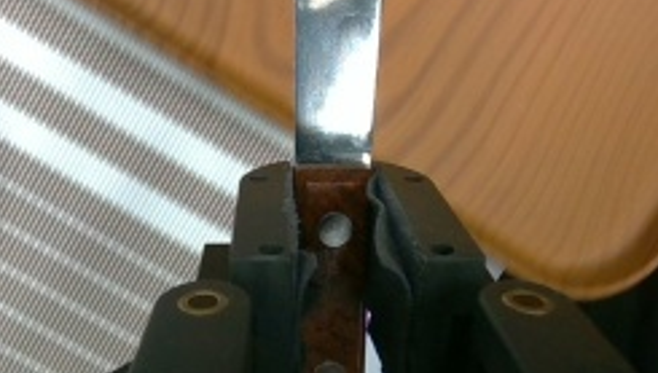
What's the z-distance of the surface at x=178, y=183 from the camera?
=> around 190 millimetres
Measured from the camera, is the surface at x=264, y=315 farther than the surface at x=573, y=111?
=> nope
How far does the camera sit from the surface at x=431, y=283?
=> around 79 millimetres
